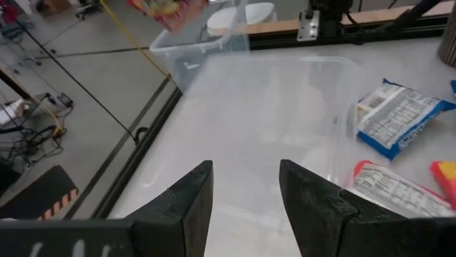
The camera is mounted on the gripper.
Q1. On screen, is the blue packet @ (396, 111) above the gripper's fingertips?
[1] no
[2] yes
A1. [2]

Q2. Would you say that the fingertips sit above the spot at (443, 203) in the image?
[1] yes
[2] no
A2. [1]

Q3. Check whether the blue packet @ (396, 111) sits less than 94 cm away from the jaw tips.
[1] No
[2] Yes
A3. [2]

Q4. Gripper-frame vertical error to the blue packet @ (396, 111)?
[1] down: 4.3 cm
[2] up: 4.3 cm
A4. [1]

